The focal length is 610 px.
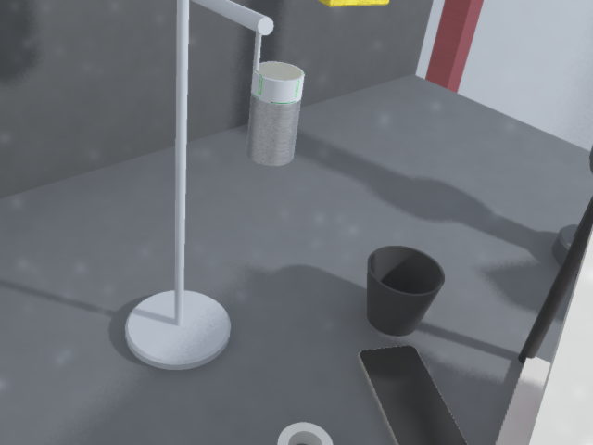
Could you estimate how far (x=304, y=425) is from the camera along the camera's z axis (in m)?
0.577

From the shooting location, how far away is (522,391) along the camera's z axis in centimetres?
65.4

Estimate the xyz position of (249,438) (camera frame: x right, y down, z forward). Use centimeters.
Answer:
(-4.4, 20.5, 57.9)

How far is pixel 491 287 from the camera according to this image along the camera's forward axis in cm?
81.2

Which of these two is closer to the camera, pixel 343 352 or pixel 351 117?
pixel 343 352

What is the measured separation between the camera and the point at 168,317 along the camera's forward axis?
677 millimetres

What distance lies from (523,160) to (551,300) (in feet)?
1.786

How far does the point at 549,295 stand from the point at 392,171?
435 mm

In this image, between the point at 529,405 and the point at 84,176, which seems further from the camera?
the point at 84,176

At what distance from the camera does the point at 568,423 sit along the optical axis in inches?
14.14

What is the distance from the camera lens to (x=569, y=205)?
101.8 cm

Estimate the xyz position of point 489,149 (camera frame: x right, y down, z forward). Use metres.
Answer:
(0.365, -0.137, 1.155)

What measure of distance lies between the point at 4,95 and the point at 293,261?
42.5 cm

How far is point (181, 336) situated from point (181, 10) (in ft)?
1.119

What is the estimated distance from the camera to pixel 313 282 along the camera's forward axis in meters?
0.778

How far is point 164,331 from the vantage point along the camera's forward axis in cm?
66.0

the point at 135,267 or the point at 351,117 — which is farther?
the point at 351,117
